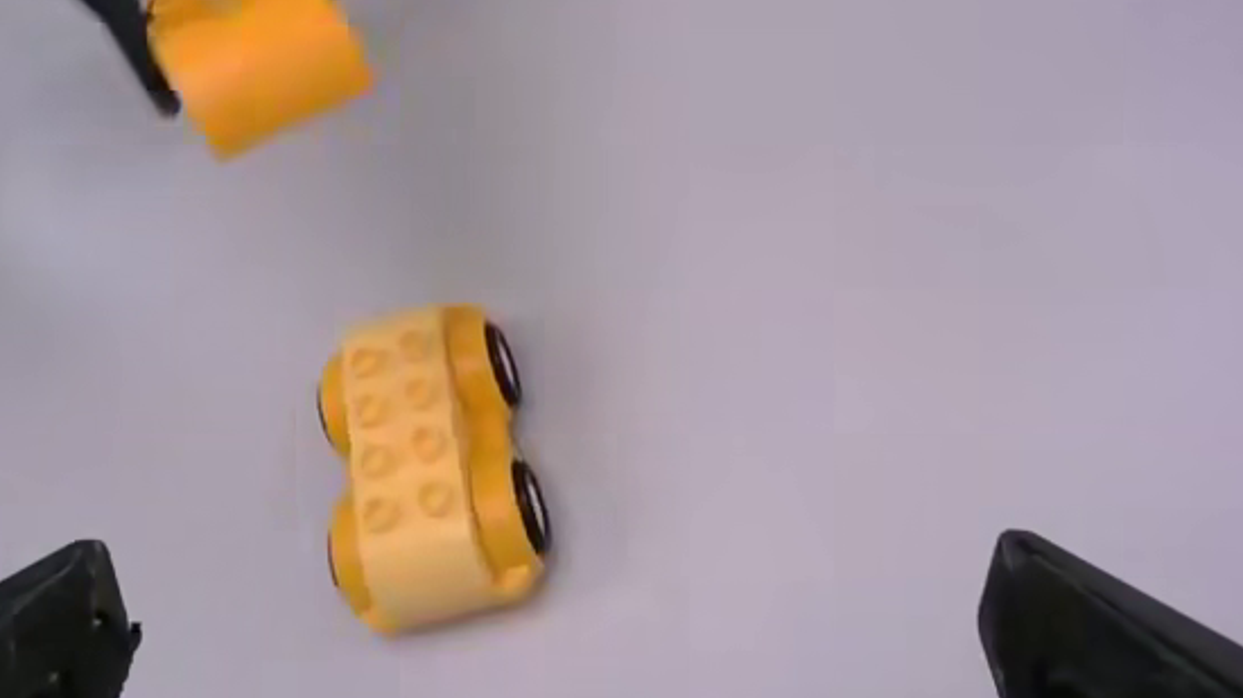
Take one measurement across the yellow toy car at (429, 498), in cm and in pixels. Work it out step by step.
True span ≈ 8.9 cm
Opposite edges: (390, 318), (455, 616)
Span in pixels = √((455 − 390)² + (616 − 318)²) = 305 px
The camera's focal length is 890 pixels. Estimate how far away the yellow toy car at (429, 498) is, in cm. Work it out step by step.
Depth = focal length × true span ÷ span in pixels = 890 × 8.9 ÷ 305 = 26.0 cm
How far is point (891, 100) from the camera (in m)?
0.318
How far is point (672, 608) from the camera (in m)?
0.246
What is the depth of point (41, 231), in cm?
39.2
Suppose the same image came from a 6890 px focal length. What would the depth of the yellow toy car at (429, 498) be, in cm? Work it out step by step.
Depth = focal length × true span ÷ span in pixels = 6890 × 8.9 ÷ 305 = 201.1 cm
